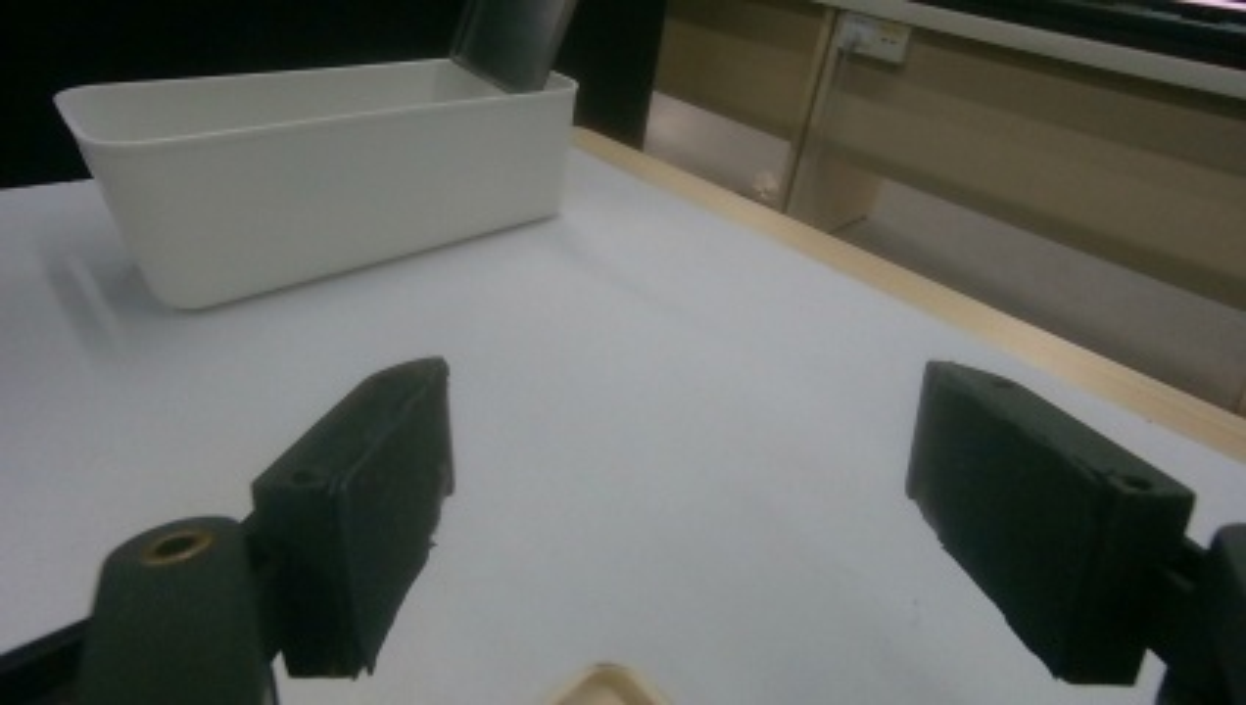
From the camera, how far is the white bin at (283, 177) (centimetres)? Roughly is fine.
I'd estimate 33 cm.

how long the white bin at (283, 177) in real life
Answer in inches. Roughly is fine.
About 10 in.

